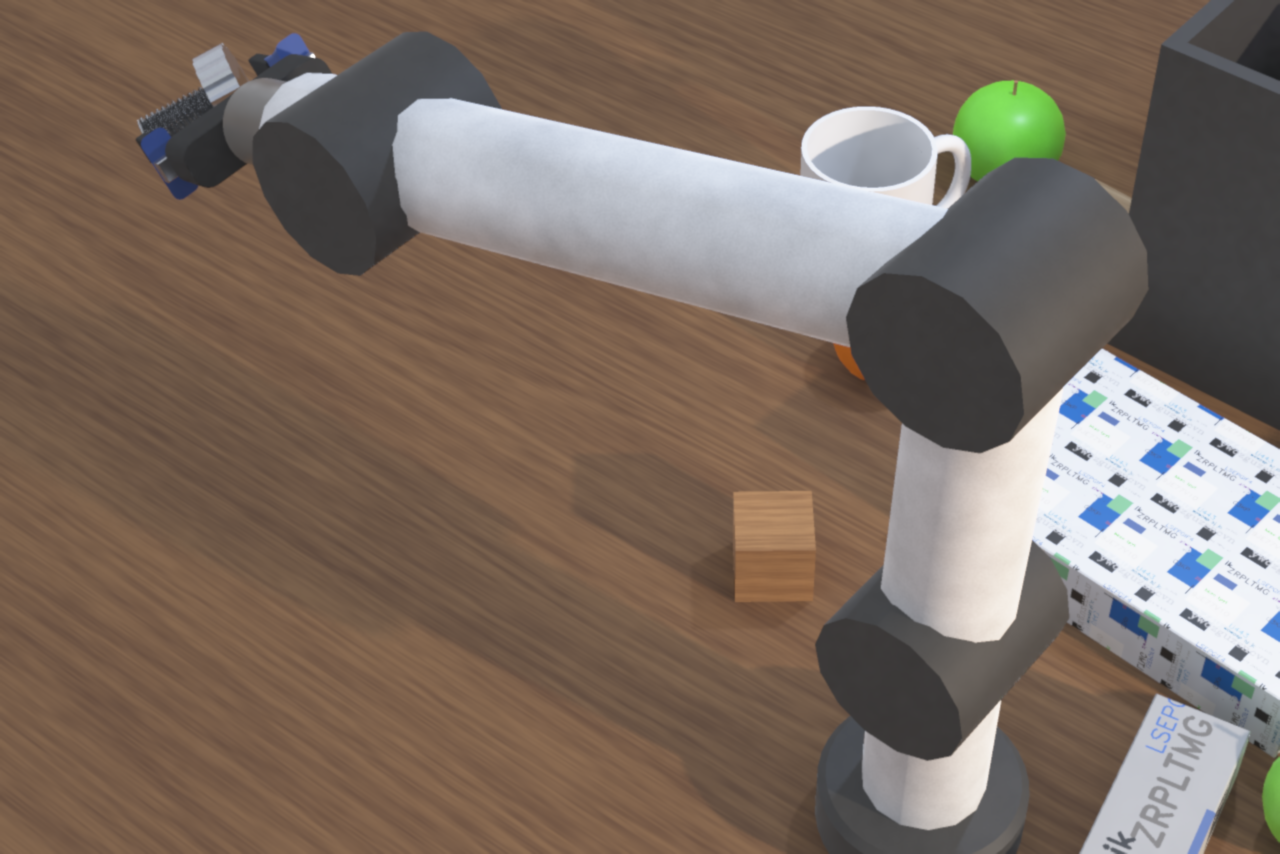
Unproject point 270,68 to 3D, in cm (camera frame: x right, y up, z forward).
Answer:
(-19.0, 18.4, 105.5)

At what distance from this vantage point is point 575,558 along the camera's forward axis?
3.765ft

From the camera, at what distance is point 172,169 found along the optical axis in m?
1.041

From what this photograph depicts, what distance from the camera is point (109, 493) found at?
1190mm

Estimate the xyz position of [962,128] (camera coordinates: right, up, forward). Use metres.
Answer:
(0.209, 0.193, 1.333)

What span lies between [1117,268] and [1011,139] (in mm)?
575

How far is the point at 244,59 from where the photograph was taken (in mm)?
1483

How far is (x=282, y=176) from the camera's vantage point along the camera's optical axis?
35.78 inches

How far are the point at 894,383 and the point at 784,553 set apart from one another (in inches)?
13.17

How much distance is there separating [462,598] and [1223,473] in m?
0.421

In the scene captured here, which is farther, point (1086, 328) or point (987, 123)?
point (987, 123)

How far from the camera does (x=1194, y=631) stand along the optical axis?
1046 millimetres

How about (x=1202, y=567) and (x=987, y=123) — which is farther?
(x=987, y=123)

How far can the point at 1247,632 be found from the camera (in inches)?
41.13

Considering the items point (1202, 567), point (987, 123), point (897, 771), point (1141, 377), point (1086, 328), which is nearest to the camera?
point (1086, 328)

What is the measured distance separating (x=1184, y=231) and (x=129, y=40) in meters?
0.779

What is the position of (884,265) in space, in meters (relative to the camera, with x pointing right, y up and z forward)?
(0.090, 0.060, 0.758)

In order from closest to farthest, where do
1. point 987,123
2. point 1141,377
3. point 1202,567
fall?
point 1202,567
point 1141,377
point 987,123

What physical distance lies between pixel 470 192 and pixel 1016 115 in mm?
557

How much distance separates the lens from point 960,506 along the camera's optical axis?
0.812m

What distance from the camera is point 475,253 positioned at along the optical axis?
4.361ft

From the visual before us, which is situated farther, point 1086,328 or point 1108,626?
point 1108,626

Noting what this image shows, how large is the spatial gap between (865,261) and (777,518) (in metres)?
0.359
